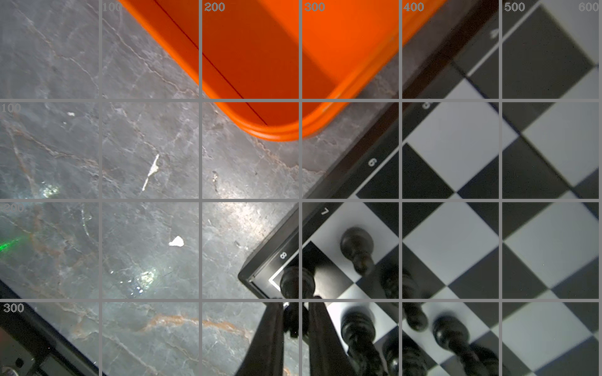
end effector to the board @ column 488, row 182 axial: 2.1 cm
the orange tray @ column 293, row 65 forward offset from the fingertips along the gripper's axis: 5.7 cm
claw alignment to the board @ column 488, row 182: 8.7 cm to the right and 4.7 cm up
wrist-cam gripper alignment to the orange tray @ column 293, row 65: 0.1 cm to the right and 9.1 cm up
